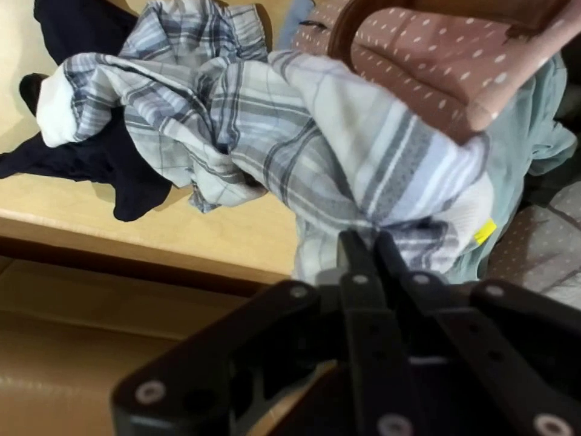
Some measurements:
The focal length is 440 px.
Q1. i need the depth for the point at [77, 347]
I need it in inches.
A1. 33.6 inches

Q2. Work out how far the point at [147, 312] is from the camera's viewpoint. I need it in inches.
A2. 39.3 inches

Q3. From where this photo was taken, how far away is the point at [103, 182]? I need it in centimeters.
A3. 61.1 centimeters

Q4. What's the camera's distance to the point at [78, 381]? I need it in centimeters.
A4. 81.6 centimeters

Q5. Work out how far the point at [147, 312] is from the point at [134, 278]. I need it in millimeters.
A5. 161 millimeters

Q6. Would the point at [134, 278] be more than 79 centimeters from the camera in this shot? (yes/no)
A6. Yes

